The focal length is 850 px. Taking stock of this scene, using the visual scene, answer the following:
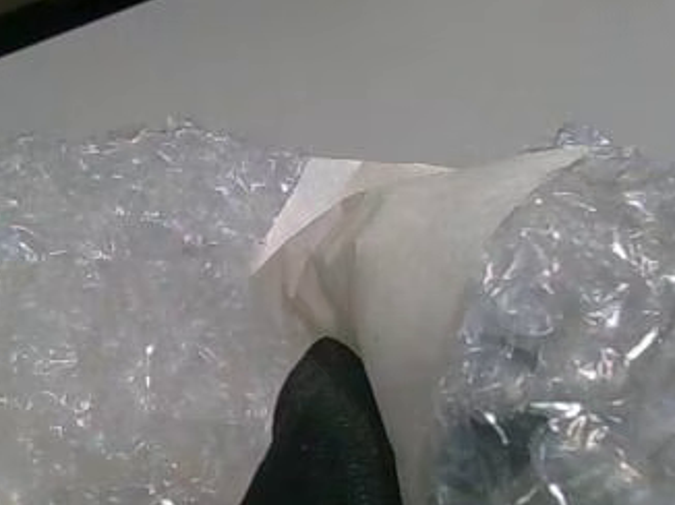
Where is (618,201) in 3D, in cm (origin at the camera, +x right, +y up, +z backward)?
(2.6, 0.5, -7.8)

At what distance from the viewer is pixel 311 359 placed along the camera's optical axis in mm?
89

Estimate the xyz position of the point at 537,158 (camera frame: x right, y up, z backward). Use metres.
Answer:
(0.019, 0.009, -0.083)

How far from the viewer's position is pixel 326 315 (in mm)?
103

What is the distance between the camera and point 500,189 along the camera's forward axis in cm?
7.9

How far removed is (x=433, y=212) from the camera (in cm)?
8.2

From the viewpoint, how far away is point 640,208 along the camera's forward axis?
7.9 centimetres

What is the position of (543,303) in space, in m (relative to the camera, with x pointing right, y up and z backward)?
(0.017, -0.004, -0.071)

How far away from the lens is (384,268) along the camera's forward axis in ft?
0.27

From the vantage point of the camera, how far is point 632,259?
0.07 m

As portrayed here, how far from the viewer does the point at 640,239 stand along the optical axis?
77 millimetres

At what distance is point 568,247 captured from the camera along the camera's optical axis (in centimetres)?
7.4
